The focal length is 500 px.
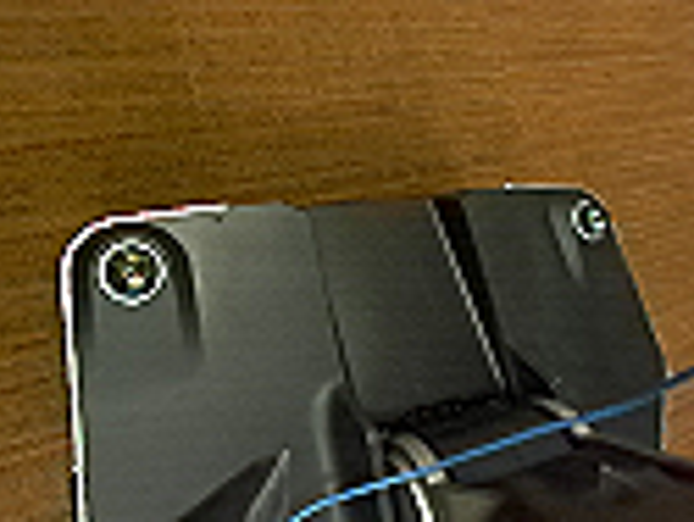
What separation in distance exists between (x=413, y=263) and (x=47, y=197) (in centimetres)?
51.6

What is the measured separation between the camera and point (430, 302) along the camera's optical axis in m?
0.570

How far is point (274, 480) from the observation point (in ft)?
0.353

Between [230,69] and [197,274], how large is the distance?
469mm

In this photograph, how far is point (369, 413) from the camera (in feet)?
1.639

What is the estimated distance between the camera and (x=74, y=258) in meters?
0.430

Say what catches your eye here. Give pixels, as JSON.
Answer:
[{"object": "thin blue wire", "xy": [691, 369]}]

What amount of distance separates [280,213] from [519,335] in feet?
0.957

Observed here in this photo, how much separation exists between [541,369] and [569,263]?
0.145 m

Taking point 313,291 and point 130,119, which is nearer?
point 313,291

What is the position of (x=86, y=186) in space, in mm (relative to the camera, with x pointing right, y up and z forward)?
(-372, 107, 726)

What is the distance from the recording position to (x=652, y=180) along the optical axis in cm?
105.1

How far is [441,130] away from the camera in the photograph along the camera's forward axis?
0.918m

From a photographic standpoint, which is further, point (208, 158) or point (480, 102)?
point (480, 102)

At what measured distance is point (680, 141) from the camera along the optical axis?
1.091 m

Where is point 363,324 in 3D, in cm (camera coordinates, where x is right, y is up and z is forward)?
(1.8, -6.8, 53.4)

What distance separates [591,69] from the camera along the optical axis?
1036mm

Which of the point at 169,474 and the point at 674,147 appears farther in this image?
the point at 674,147
